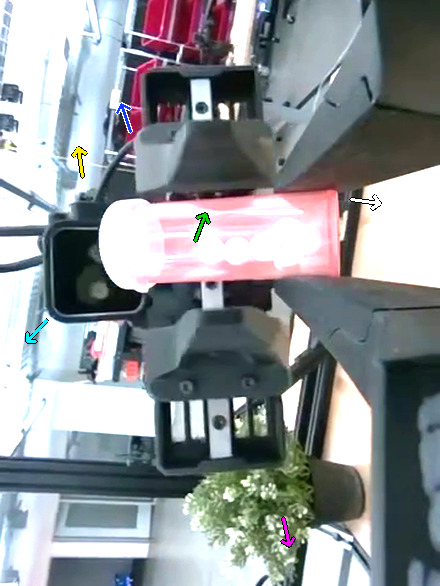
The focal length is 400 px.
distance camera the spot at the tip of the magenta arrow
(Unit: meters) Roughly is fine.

0.43 metres

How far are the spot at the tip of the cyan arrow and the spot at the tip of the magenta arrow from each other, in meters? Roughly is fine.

5.08 metres

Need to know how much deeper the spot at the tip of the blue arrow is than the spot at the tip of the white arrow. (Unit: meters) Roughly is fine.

3.79 metres

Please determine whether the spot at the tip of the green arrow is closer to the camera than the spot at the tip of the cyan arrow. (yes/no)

Yes

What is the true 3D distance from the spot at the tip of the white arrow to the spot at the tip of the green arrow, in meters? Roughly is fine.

0.52 metres

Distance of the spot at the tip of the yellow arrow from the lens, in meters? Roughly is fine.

4.70 metres

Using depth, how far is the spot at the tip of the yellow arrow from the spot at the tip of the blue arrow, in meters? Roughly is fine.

0.79 metres

